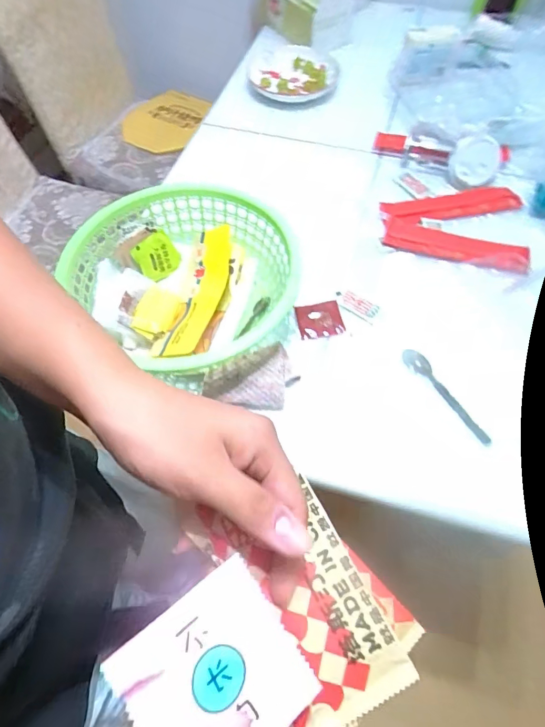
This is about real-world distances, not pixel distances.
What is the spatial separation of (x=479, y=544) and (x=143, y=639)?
4.431ft

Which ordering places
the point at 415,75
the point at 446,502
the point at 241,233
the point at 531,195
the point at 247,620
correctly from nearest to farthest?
the point at 247,620, the point at 446,502, the point at 241,233, the point at 531,195, the point at 415,75

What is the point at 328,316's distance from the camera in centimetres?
64.4

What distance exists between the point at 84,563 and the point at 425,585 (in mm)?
1222

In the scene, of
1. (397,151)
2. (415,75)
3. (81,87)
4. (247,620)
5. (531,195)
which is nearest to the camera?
(247,620)

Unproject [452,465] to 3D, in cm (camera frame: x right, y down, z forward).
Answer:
(23.0, 13.1, 53.9)

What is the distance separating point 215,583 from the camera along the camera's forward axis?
0.594 ft

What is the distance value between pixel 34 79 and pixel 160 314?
3.153ft

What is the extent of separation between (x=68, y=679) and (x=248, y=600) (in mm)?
274

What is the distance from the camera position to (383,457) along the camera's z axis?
55.6 centimetres

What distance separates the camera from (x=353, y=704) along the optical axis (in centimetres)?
20.6

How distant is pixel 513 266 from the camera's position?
2.220 ft

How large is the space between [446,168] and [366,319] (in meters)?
0.374

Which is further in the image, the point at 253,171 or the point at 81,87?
the point at 81,87

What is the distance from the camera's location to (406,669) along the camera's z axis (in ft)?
0.686

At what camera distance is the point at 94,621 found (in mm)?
366

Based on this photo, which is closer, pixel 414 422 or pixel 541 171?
pixel 414 422

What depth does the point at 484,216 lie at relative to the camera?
0.754 meters

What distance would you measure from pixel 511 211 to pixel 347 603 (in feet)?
2.529

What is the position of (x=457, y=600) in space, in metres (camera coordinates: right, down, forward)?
(0.544, 0.697, 1.239)

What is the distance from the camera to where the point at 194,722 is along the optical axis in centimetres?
15.7

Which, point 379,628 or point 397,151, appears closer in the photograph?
point 379,628

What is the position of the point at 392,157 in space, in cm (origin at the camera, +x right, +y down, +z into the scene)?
(24.2, -41.6, 85.1)
